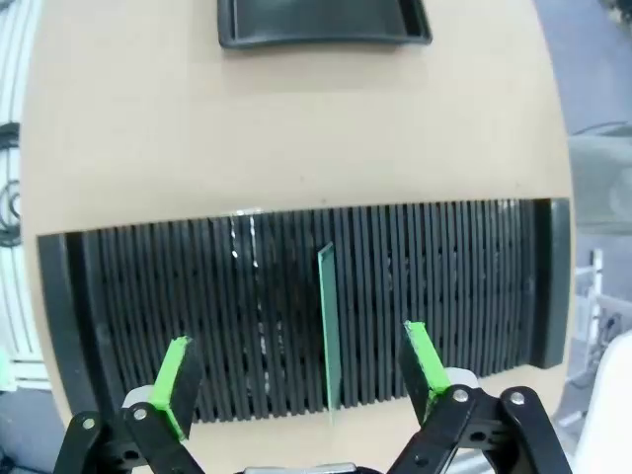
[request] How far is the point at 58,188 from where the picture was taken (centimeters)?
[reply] ~26.1 cm.
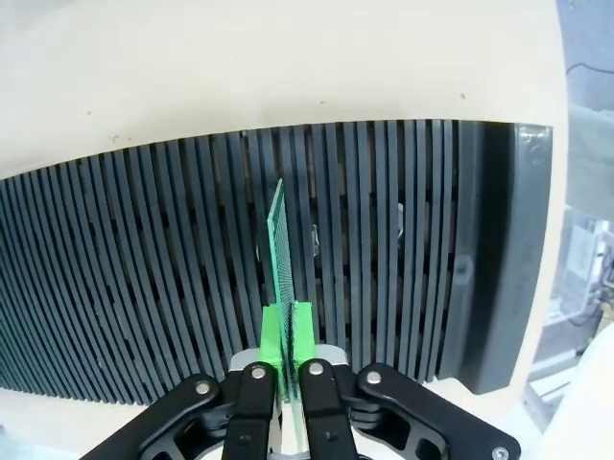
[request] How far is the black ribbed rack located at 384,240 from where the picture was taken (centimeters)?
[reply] ~18.4 cm.
